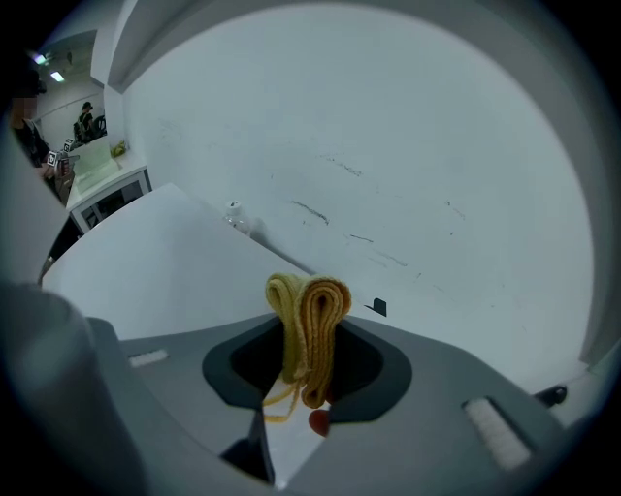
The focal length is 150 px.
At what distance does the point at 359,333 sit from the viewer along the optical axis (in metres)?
0.070

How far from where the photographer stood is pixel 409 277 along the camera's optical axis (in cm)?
24.8

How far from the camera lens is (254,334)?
6.8 centimetres

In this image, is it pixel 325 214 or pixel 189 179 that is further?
pixel 189 179

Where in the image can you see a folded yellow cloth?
(309,310)

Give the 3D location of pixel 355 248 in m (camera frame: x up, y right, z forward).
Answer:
(-0.010, 0.088, 0.271)

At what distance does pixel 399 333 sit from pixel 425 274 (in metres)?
0.234

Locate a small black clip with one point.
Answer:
(377, 308)

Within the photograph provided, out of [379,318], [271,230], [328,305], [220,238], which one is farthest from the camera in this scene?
[271,230]

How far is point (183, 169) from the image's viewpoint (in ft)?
1.270

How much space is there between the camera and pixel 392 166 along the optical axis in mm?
168

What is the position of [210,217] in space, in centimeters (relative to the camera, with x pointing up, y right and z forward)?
(3.7, -14.4, 18.7)

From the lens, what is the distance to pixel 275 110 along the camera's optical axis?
187 mm

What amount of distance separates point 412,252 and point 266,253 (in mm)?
235

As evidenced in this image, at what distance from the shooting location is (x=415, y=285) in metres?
0.250

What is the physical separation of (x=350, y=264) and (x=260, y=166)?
27.2 cm

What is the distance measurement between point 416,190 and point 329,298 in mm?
195

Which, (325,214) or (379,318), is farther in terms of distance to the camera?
(325,214)

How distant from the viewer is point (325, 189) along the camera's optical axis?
233mm
